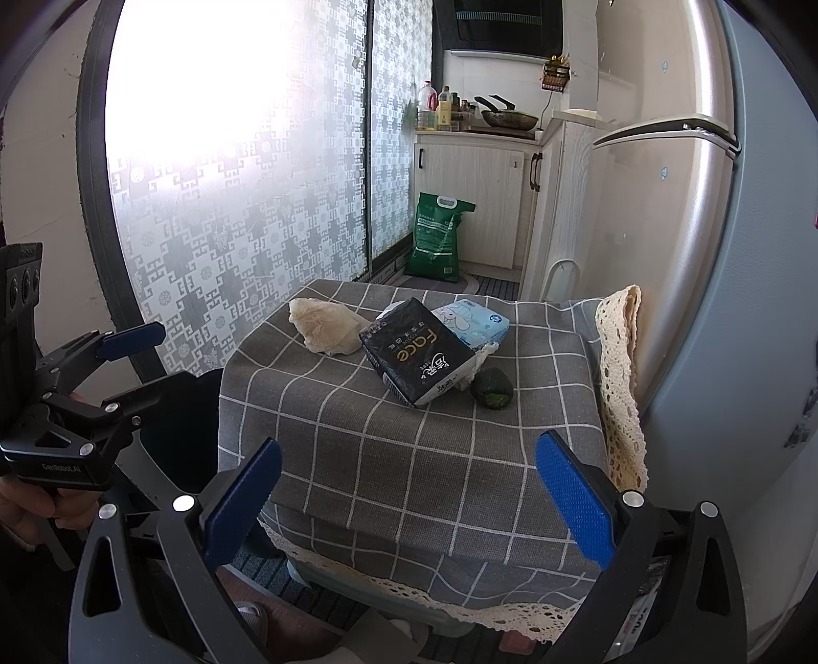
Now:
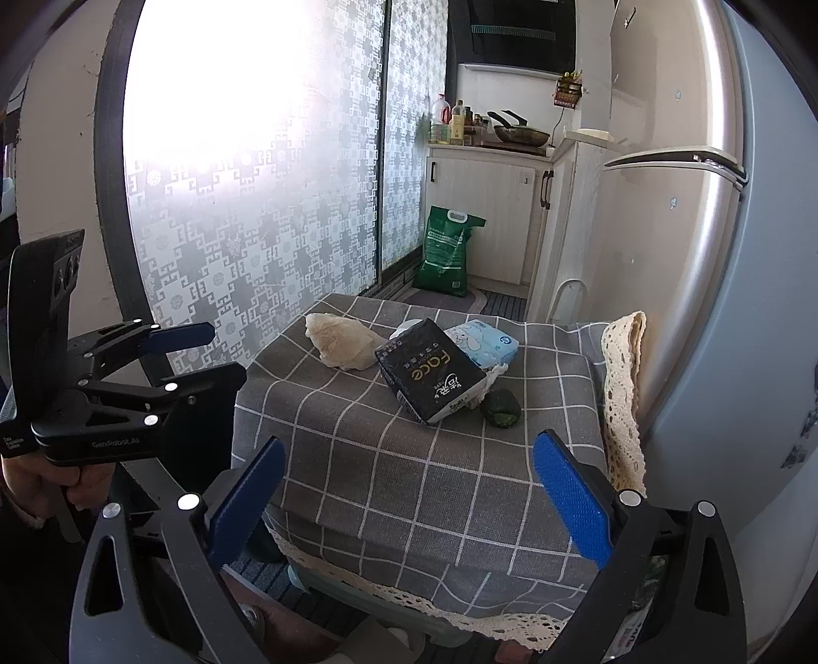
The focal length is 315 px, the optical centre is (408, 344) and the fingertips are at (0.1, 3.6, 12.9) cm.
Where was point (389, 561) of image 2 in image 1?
[382, 552]
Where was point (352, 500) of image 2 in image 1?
[339, 489]
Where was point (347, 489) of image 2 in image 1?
[334, 477]
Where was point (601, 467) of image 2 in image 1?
[602, 457]
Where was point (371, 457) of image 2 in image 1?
[357, 443]
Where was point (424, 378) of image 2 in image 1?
[410, 358]
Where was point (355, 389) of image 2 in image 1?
[341, 374]
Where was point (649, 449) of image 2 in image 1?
[648, 428]
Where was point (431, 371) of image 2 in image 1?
[417, 351]
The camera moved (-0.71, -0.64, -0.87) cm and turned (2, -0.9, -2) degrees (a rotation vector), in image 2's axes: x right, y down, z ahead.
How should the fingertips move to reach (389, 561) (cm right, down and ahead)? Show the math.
Same point in image 1: (382, 552)
Lens distortion: too large to triangulate
Depth ≈ 19.6 cm
Right of the camera ≈ -1.4 cm
Down from the camera ≈ 16.3 cm
From the fingertips = (right, down, depth) − fingertips = (-1.4, 16.3, 19.6) − (0.1, 3.6, 12.9) = (-1.5, 12.7, 6.7) cm
Between the fingers? no
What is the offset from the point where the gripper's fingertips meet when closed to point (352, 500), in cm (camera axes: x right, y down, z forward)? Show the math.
Same point in image 1: (339, 489)
Lens distortion: too large to triangulate
Depth ≈ 18.6 cm
Right of the camera ≈ -3.6 cm
Down from the camera ≈ 10.2 cm
From the fingertips = (right, down, depth) − fingertips = (-3.6, 10.2, 18.6) − (0.1, 3.6, 12.9) = (-3.7, 6.6, 5.7) cm
Between the fingers? no
